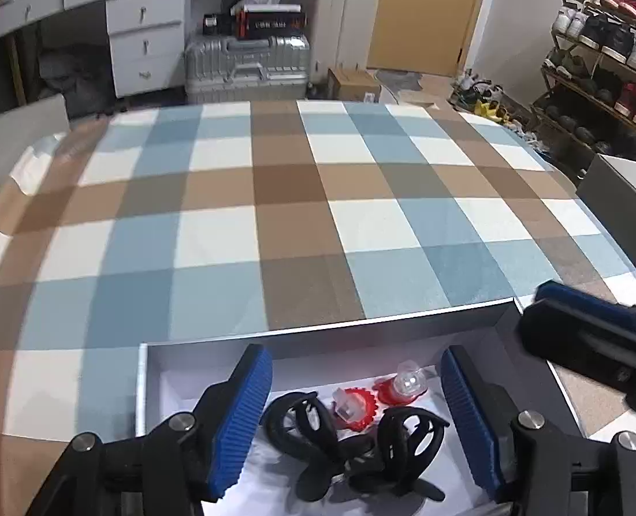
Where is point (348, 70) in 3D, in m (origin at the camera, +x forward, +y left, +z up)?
(1.422, -0.115, 0.835)

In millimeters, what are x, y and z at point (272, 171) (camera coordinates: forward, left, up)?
(337, 45, 84)

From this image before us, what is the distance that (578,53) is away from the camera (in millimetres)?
1124

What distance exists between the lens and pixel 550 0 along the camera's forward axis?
1.251 metres

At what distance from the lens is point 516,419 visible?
0.225 ft

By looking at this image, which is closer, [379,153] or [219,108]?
[379,153]

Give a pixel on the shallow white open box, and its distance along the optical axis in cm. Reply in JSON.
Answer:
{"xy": [298, 341], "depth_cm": 15.0}

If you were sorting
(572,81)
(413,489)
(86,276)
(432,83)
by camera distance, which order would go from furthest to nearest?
(432,83) → (572,81) → (86,276) → (413,489)

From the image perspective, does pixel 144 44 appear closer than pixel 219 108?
No

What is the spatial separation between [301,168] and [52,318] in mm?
261

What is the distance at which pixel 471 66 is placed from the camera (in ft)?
6.716

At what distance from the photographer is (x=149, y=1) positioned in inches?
40.79

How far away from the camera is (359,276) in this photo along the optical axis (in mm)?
254

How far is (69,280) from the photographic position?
0.744 feet

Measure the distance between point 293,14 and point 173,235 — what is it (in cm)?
119.0

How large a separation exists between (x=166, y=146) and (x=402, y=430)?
14.31 inches

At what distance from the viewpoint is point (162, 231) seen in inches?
10.62

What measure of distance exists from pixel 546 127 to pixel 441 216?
155.9 cm
